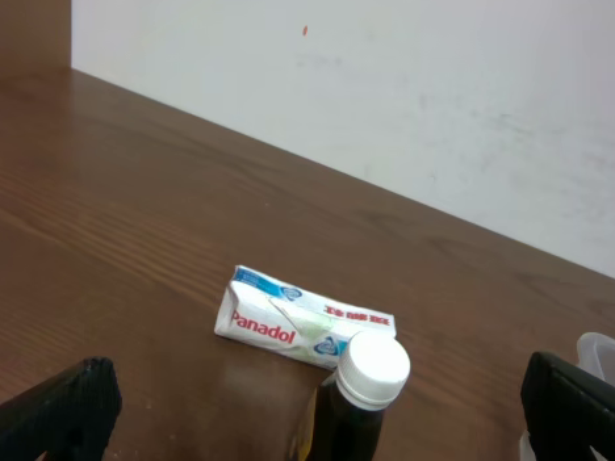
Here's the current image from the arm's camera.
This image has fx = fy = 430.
The lateral offset of the white cap from the gripper fingertips is 2.8 centimeters right.
The depth of the white cap is 18.3 centimeters.
